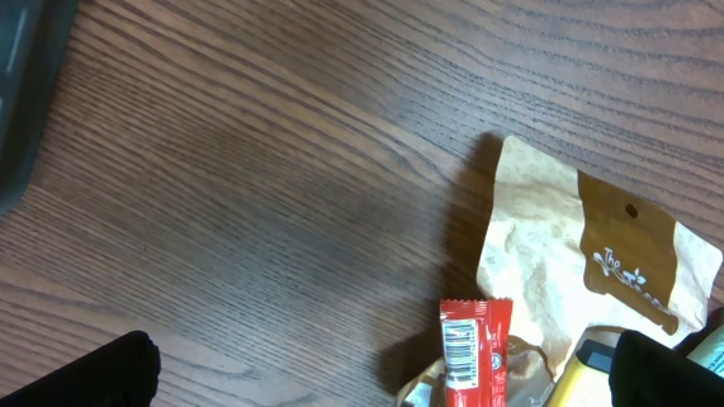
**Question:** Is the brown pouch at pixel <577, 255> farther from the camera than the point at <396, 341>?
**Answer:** No

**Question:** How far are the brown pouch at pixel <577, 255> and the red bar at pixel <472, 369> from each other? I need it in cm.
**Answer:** Roughly 7.0 centimeters.

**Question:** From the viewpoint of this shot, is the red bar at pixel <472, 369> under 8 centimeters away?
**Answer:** No

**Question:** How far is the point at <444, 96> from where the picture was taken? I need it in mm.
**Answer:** 209 millimeters.

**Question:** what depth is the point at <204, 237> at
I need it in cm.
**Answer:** That's 22.5 centimeters.

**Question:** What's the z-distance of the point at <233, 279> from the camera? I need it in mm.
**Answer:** Roughly 230 millimeters from the viewpoint.

